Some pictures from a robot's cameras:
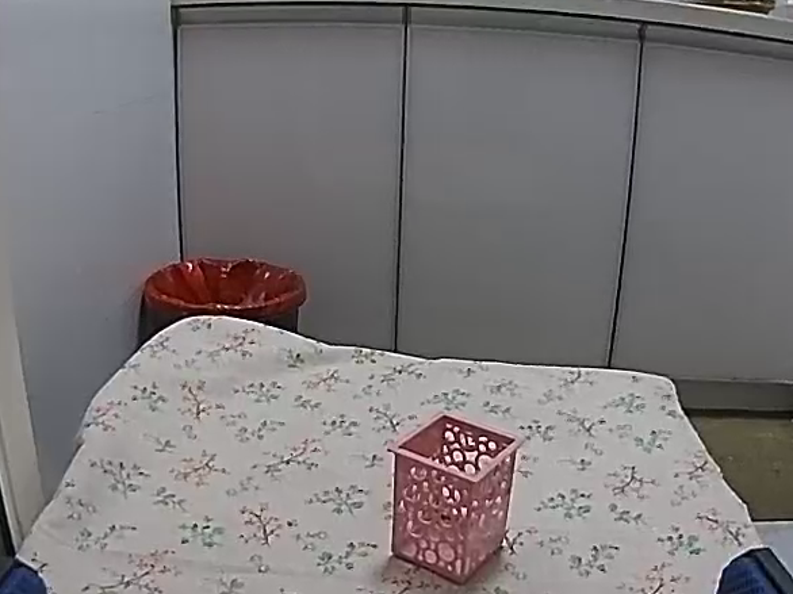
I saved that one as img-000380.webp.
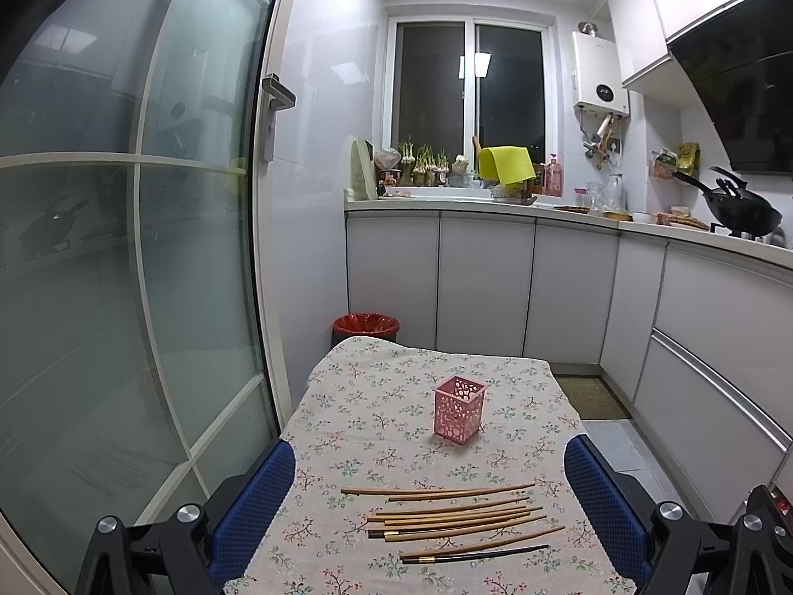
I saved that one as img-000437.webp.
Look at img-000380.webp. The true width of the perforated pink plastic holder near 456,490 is 0.09 m.
